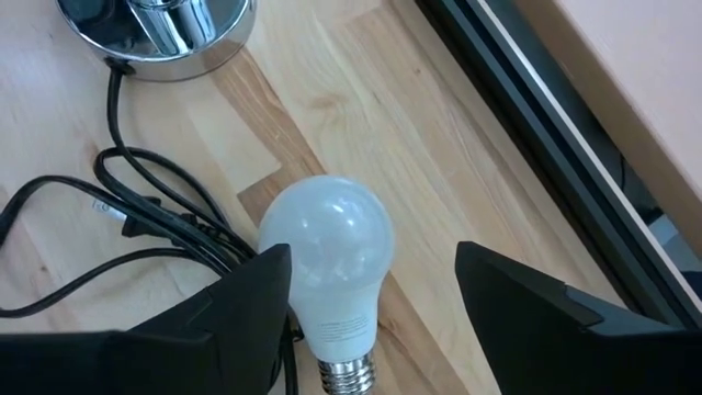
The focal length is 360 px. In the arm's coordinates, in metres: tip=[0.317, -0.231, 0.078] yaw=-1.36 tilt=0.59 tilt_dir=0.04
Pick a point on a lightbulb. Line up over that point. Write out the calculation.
Lightbulb: pixel (329, 251)
Spot straight below the gripper: (368, 259)
Offset right in the image ≈ -0.015 m
Offset up in the image ≈ 0.003 m
Image right, in the arm's axes = (cos(yaw), sin(yaw)) = (cos(-1.36), sin(-1.36)) = (0.209, -0.978)
Image up, in the arm's axes = (-sin(yaw), cos(yaw)) = (0.978, 0.209)
Move = offset right × image right + offset up × image up = -0.015 × (0.209, -0.978) + 0.003 × (0.978, 0.209) = (0.000, 0.015) m
New position = tip + move = (0.317, -0.231) + (0.000, 0.015) = (0.317, -0.216) m
Distance to move = √(0.000² + 0.015²) = 0.015 m
Lined up to begin with (within 0.02 m)? 0.015 < 0.02, so yes
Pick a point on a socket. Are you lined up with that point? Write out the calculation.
Socket: pixel (163, 32)
Spot straight below the gripper: (368, 259)
Offset right in the image ≈ -0.096 m
Offset up in the image ≈ 0.111 m
Image right, in the arm's axes = (cos(yaw), sin(yaw)) = (cos(-1.36), sin(-1.36)) = (0.209, -0.978)
Image up, in the arm's axes = (-sin(yaw), cos(yaw)) = (0.978, 0.209)
Move = offset right × image right + offset up × image up = -0.096 × (0.209, -0.978) + 0.111 × (0.978, 0.209) = (0.088, 0.117) m
New position = tip + move = (0.317, -0.231) + (0.088, 0.117) = (0.405, -0.114) m
Distance to move = √(0.088² + 0.117²) = 0.146 m
Lined up (within 0.02 m)? 0.146 ≥ 0.02, so no
